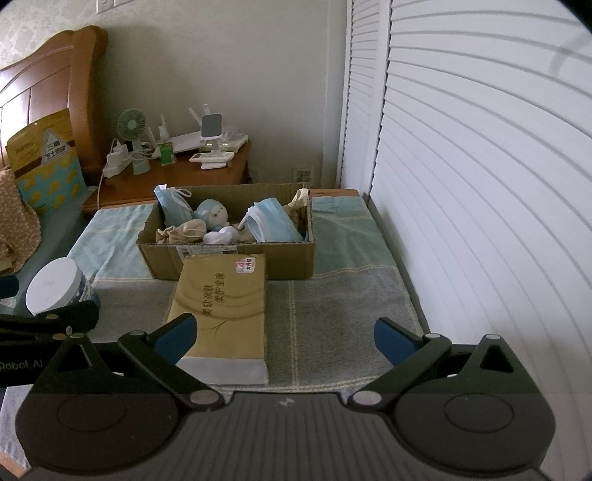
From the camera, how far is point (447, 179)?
0.835 feet

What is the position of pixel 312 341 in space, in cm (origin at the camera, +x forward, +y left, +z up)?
(28.4, -2.8, -9.2)

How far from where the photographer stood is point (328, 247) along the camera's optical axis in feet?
1.29

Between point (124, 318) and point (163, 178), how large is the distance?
0.52m

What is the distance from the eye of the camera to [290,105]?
862mm

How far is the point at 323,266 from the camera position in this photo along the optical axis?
365 millimetres

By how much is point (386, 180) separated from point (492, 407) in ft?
1.46

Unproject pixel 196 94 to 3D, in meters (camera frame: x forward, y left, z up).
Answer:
(0.813, 0.316, 0.560)

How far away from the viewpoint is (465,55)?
0.17 m

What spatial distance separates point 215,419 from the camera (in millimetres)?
48

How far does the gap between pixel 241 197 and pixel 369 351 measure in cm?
28.2

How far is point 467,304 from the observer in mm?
225

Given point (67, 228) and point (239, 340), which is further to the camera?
point (67, 228)

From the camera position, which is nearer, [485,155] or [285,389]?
[485,155]

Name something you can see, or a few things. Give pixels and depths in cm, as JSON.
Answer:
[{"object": "cardboard box", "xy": [229, 259], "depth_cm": 29.6}, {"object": "towel-covered platform", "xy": [333, 296], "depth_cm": 32.4}, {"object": "white-lidded round container", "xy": [55, 286], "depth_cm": 25.3}, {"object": "small blue-hooded doll", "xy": [215, 216], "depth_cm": 38.3}, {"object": "tissue pack", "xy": [221, 306], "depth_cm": 24.8}]

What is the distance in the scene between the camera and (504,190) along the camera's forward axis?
0.17 metres

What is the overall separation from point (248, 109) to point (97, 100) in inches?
21.69
